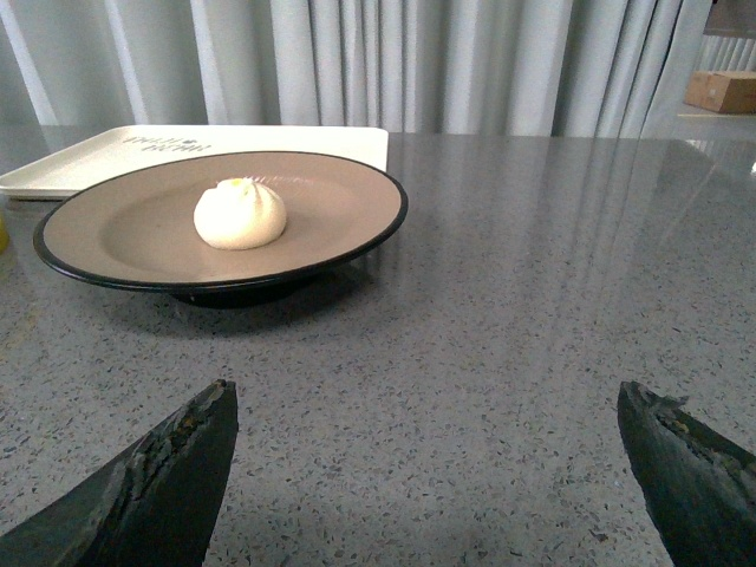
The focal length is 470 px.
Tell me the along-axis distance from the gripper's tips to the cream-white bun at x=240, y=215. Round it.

about 20 centimetres

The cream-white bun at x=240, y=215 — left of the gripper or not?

yes

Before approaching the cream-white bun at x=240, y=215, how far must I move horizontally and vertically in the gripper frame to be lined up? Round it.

9 centimetres left and 4 centimetres down

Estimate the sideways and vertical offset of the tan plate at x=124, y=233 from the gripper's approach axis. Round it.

18 centimetres left and 5 centimetres down

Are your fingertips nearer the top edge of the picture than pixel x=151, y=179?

no

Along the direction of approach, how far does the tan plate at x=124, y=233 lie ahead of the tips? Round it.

about 21 centimetres

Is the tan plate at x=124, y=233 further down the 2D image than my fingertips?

no

